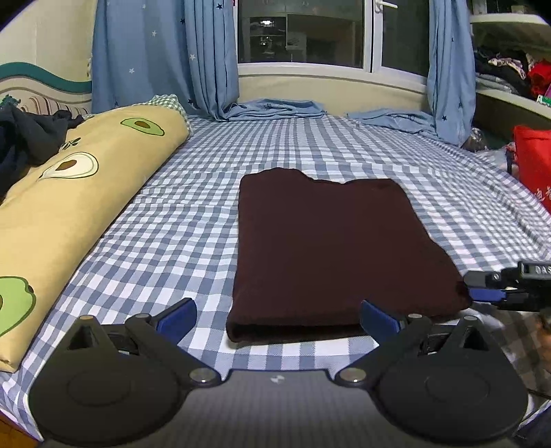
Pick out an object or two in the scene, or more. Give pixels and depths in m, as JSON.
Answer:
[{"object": "checked bed", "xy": [193, 207], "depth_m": 0.475}, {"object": "dark red garment", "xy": [331, 252], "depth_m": 0.319}]

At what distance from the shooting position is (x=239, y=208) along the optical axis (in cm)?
41.5

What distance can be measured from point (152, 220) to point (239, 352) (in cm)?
32.4

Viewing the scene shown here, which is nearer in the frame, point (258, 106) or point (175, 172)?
point (175, 172)

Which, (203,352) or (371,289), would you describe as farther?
(371,289)

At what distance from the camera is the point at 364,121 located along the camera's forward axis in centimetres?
123.4

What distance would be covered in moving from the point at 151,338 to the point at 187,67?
1.46m

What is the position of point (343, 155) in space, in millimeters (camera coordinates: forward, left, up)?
(743, -195, 252)

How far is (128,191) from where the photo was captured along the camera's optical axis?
475 millimetres

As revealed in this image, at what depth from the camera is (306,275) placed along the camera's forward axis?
28.4 cm

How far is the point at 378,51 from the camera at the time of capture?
1.18 meters

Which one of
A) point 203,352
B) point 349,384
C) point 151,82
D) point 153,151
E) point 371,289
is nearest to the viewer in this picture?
point 349,384

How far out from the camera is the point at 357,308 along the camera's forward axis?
24.4 centimetres

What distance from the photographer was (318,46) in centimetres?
122.6

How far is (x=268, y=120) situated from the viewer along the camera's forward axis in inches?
46.75

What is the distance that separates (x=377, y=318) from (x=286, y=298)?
0.493ft

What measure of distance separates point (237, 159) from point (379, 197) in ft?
1.39

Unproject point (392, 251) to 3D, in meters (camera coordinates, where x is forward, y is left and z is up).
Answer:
(0.316, -0.148, -0.018)
